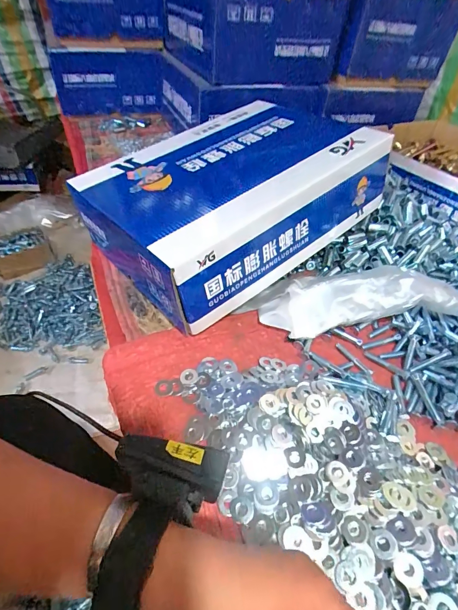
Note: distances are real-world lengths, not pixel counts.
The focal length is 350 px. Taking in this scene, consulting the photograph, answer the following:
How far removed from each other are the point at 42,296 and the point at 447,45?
1.268 metres

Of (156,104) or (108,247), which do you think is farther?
(156,104)

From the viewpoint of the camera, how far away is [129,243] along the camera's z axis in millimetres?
552

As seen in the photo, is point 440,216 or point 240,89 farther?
point 240,89

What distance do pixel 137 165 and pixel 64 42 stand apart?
628 mm

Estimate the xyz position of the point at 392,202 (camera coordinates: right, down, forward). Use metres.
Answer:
(0.286, -0.178, 0.605)

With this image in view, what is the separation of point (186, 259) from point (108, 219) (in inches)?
8.87

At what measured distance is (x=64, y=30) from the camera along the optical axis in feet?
3.345

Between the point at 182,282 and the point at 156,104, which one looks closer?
the point at 182,282

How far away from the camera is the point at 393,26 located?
79.8 centimetres

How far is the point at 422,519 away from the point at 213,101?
2.800 ft

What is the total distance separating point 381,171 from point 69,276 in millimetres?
976

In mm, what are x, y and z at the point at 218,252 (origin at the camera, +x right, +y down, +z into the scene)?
(-12, -60, 391)

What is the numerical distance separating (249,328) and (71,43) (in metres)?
0.935

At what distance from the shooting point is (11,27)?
1241mm

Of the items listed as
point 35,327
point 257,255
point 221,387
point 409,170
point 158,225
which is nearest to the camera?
point 221,387

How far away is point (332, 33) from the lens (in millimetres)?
806

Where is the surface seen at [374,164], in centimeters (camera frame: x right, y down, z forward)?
(21.5, -20.9, 51.4)

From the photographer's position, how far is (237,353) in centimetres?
44.8

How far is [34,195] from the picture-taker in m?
1.293

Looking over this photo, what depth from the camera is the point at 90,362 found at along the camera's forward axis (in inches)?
37.03

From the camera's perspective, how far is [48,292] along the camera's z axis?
1037 mm

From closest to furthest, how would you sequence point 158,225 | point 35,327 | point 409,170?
point 158,225
point 409,170
point 35,327
